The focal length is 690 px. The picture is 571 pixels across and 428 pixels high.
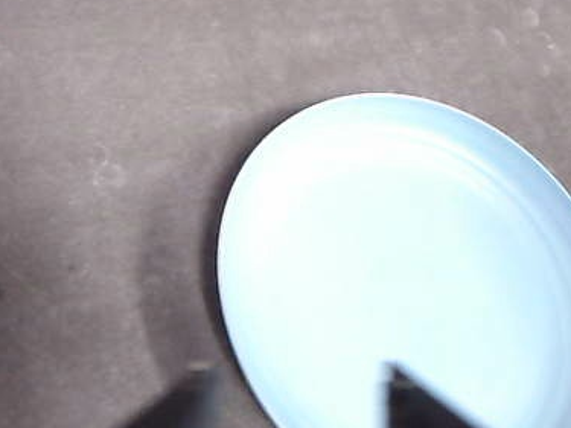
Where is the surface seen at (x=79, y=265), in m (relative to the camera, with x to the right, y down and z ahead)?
(-0.085, 0.022, 0.288)

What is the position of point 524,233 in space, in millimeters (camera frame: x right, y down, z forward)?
(124, 10, 356)

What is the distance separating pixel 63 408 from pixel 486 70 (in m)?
0.31

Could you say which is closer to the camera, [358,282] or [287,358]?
[287,358]

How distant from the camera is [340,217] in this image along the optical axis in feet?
1.10

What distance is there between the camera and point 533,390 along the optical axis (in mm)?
321

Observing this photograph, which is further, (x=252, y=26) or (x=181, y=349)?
(x=252, y=26)

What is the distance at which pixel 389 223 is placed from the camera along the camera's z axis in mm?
344

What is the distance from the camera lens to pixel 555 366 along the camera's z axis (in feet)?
1.07

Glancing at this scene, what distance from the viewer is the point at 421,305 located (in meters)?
0.33

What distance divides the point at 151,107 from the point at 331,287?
0.397 feet

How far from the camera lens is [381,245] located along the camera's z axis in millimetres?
336

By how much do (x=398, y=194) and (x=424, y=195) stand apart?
1.5cm

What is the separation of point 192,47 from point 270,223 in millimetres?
105

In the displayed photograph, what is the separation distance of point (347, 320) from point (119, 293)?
102 mm

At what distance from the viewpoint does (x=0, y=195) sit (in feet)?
0.95

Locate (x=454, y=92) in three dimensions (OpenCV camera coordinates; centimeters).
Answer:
(10.0, -7.2, 41.0)

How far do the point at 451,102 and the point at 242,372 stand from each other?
0.21m

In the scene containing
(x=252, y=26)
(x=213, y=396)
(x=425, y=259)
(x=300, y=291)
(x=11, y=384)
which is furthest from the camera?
(x=252, y=26)

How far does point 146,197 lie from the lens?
1.022 ft

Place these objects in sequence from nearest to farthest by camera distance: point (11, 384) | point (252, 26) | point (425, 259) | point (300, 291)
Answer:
point (11, 384)
point (300, 291)
point (425, 259)
point (252, 26)

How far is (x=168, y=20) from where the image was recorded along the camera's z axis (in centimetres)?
36.2

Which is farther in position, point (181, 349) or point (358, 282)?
point (358, 282)
